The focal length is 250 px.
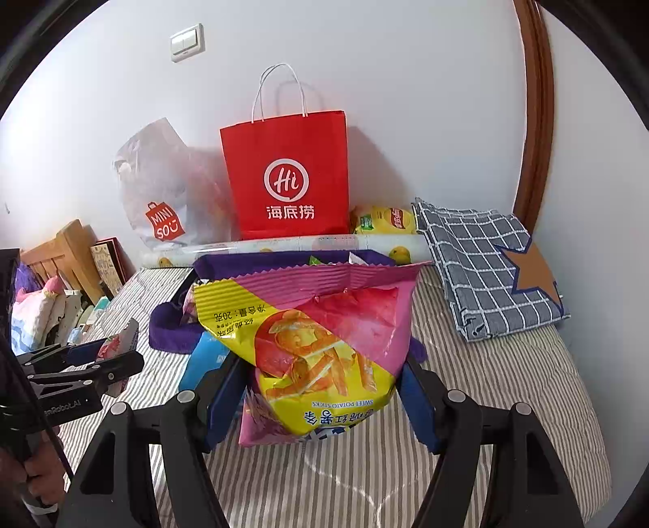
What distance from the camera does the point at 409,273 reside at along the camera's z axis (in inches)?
3.93

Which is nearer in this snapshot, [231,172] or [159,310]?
[159,310]

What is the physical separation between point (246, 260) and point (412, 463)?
42.1 centimetres

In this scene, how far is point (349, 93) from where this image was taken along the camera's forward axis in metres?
0.401

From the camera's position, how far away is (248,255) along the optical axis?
0.458 metres

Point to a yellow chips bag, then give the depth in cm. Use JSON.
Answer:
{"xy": [385, 221], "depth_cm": 51.2}

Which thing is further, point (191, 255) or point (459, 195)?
point (459, 195)

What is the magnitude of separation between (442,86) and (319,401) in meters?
0.590

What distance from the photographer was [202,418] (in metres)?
0.064

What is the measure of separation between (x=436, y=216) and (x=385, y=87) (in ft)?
0.945

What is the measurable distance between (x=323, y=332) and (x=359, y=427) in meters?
0.197

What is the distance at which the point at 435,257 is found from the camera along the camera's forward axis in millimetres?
412

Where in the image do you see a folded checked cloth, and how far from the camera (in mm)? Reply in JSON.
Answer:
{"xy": [487, 268], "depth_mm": 373}

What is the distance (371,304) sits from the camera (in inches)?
3.80

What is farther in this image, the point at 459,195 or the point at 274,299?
the point at 459,195

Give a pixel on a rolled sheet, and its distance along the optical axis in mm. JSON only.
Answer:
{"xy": [292, 246], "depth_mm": 455}

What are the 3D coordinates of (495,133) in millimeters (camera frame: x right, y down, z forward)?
(407, -348, 397)

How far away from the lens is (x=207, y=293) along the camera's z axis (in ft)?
0.294

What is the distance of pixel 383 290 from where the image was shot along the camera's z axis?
0.325ft

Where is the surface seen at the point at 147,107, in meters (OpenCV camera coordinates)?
(-0.441, -0.443, 0.398)
